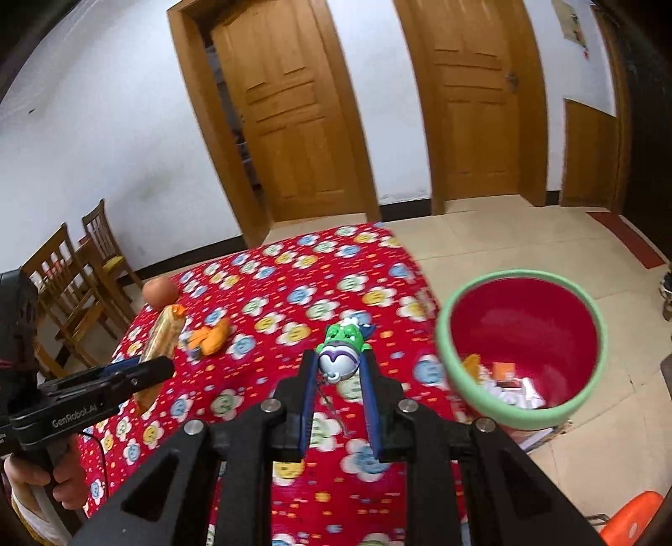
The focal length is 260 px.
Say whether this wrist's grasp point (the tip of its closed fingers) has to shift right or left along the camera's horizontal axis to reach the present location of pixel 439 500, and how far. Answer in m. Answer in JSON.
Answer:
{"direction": "right", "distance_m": 0.022}

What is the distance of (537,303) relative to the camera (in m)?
0.323

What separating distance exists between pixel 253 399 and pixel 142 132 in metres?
2.021

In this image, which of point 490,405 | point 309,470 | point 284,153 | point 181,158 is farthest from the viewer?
point 284,153

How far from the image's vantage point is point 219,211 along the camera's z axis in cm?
163.5

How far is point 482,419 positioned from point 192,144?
73.63 inches

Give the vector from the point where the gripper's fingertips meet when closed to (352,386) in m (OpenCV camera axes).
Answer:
(0.014, 0.053, 0.105)

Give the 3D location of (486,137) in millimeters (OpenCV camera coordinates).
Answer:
(1072, -1103, 1367)

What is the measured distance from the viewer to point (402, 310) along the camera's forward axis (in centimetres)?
29.2

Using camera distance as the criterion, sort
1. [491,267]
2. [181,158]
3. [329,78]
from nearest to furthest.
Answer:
[491,267] → [329,78] → [181,158]

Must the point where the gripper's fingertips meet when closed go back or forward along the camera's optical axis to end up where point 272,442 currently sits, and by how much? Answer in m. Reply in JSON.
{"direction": "back", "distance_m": 0.065}

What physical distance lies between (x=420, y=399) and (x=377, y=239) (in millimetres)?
293

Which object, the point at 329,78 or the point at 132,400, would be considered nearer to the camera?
the point at 132,400

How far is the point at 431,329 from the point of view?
277mm

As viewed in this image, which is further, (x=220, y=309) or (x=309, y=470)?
(x=220, y=309)

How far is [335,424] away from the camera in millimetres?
208

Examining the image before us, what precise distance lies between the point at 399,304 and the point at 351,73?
1.413 metres

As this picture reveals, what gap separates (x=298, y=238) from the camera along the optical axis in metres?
0.501

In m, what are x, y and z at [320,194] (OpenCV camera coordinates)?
(-0.122, -0.718, 1.801)

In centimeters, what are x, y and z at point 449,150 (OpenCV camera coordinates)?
(77.9, -98.1, 146.7)

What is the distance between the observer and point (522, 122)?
1204 millimetres

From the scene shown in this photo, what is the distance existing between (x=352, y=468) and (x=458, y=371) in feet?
0.481

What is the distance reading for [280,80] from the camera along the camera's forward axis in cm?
126.1

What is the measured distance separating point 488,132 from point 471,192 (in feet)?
1.663

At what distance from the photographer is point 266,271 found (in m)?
0.432

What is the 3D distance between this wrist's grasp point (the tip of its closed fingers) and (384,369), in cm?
12.5

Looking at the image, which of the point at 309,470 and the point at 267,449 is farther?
the point at 309,470
